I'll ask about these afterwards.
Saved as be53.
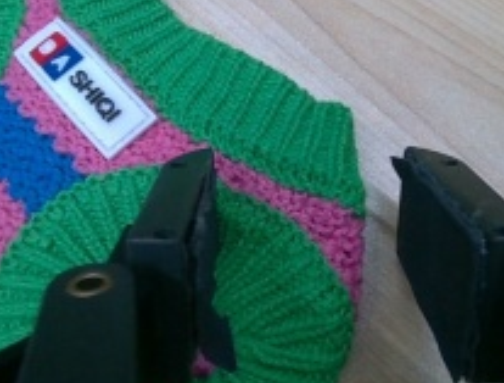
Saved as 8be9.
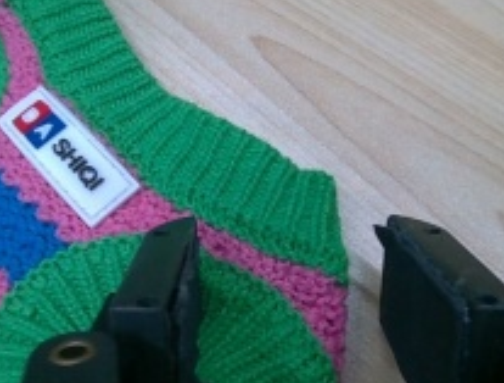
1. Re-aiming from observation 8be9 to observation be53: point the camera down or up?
Down.
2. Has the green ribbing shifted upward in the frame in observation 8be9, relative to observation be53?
No.
